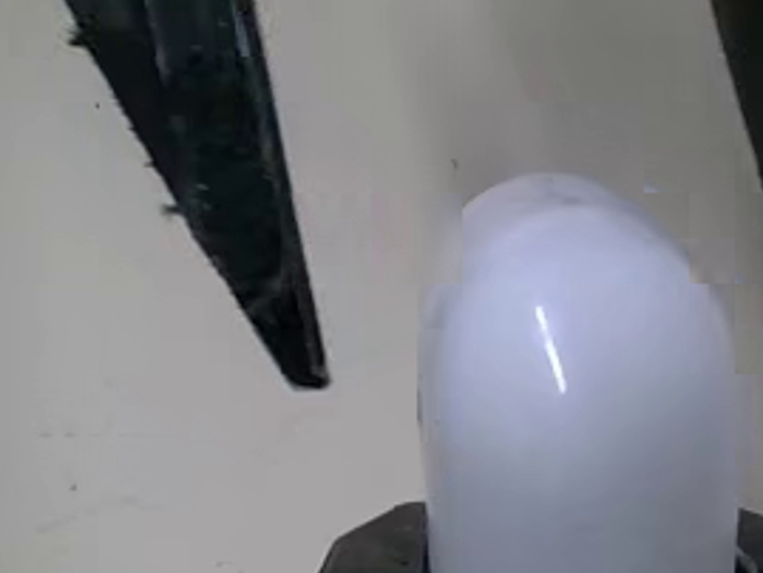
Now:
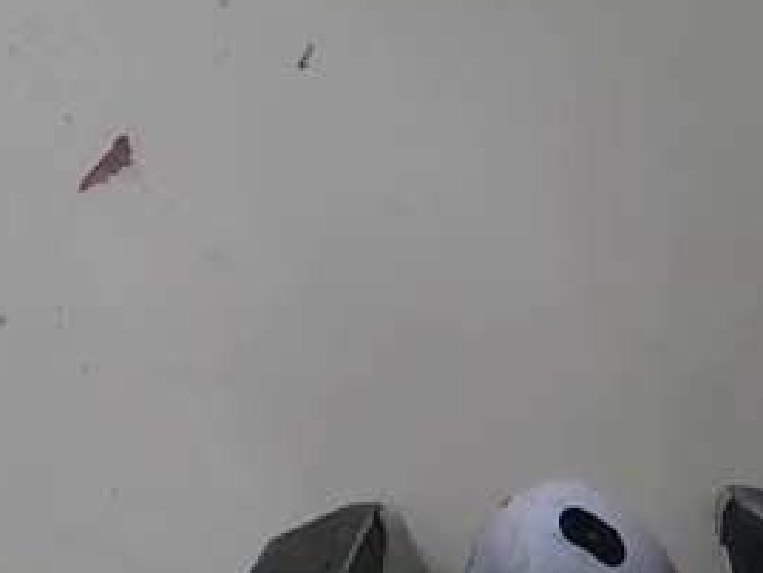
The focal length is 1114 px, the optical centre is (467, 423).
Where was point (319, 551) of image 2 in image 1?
on the gripper
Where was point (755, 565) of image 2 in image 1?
on the gripper
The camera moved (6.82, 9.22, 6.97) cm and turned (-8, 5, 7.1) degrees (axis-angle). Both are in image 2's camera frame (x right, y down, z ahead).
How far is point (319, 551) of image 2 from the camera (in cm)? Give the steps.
In image 1: it moves with the camera, so can't triangulate
Estimated depth: about 8.2 cm
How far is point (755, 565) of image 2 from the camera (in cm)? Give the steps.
In image 1: it moves with the camera, so can't triangulate
Estimated depth: about 8.9 cm
